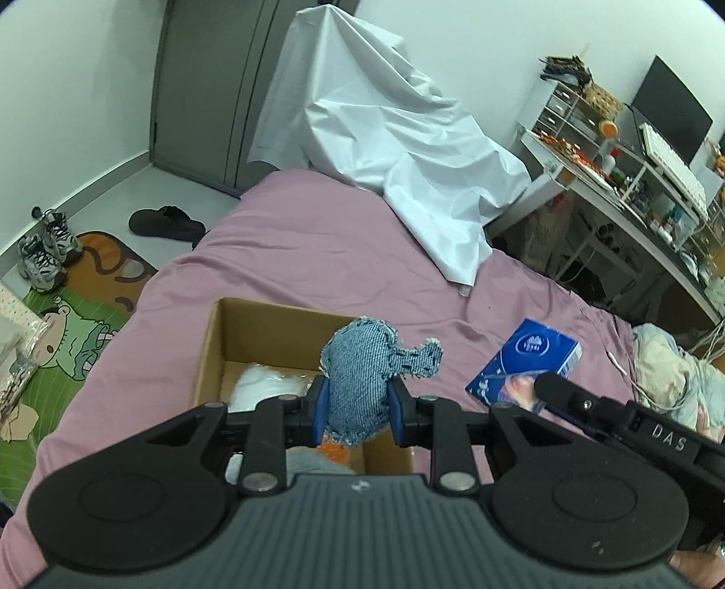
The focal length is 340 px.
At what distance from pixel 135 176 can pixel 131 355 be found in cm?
134.1

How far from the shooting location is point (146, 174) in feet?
4.002

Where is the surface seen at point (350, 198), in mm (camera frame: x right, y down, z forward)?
(-16, -191, 596)

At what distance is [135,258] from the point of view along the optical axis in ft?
2.988

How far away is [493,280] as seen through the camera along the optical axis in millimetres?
568

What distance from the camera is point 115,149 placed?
1.024 m

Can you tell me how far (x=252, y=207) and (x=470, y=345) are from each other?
389mm

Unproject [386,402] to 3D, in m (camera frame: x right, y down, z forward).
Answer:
(0.011, 0.040, 0.132)

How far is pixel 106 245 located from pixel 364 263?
0.964 m

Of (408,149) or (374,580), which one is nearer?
(374,580)

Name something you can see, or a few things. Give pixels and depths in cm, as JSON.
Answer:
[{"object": "cartoon rug", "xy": [77, 331], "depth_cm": 68.0}, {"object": "open cardboard box", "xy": [213, 345], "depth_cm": 25.0}, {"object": "cluttered desk", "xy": [635, 181], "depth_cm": 64.9}, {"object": "stuffed denim toy", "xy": [369, 372], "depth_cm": 13.8}, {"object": "crumpled white sheet", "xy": [399, 136], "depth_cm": 72.0}, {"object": "pink bed", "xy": [317, 254], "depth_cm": 47.6}]

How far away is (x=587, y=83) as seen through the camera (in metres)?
0.644

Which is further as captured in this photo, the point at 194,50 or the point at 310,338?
the point at 194,50

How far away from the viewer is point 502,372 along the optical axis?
0.650ft

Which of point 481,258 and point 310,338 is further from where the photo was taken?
point 481,258

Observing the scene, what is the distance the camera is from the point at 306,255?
466mm

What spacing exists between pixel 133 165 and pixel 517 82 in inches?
60.52

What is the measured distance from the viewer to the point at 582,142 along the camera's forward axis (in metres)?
0.728
